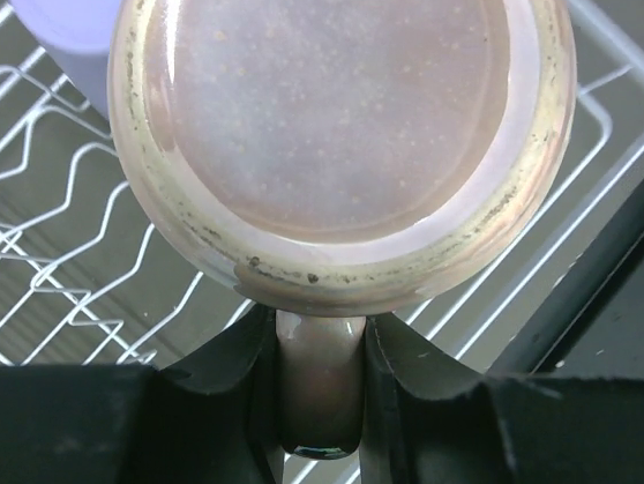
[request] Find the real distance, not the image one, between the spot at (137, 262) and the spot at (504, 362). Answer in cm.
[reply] 29.3
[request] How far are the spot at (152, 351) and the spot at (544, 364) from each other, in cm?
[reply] 30.4
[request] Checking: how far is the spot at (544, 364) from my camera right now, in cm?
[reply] 36.3
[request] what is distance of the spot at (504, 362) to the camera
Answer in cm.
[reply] 36.1
